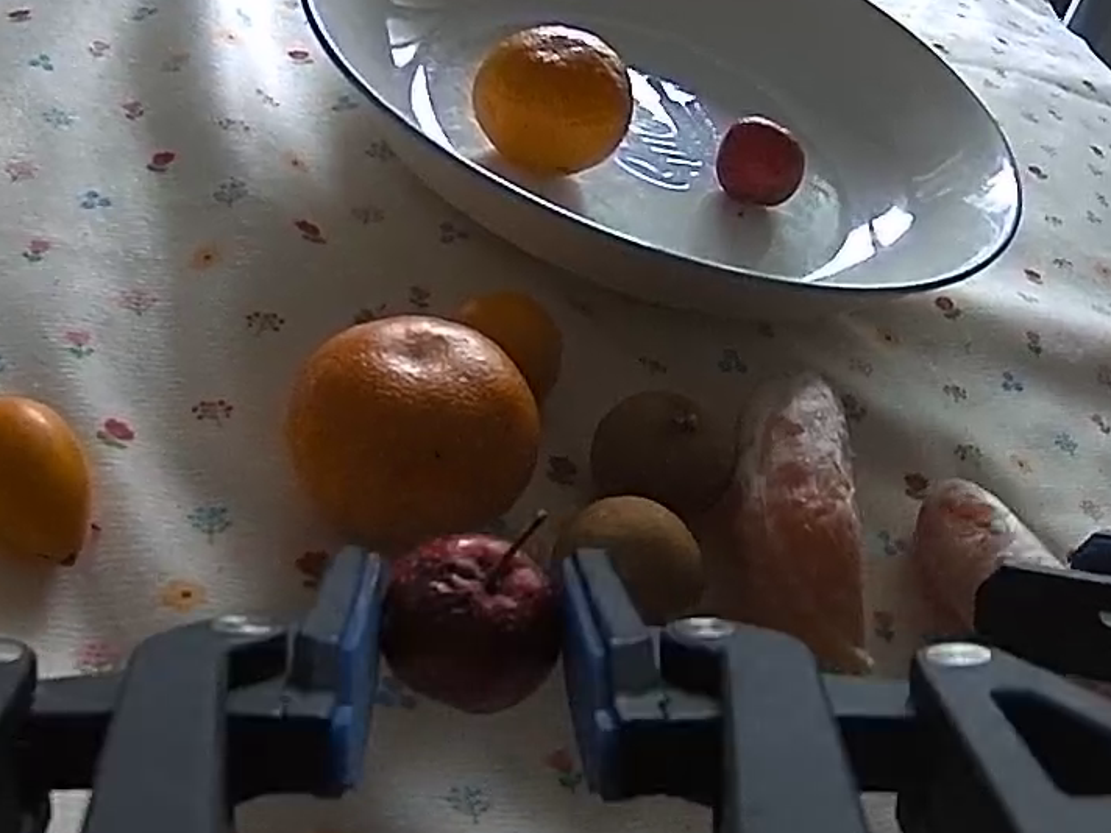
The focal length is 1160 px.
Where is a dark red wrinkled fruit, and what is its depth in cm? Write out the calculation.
Pixel: (470, 635)
Edges: (471, 534), (471, 710)
Apparent size = 710 - 534 = 176 px
Physical size ≈ 2.1 cm
Distance from the camera = focal length * physical size / apparent size = 1160 * 2.1 / 176 = 13.8 cm
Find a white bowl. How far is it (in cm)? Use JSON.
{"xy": [729, 30], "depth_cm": 37.3}
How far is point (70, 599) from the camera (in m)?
0.182
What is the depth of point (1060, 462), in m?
0.274
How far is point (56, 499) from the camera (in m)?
0.181
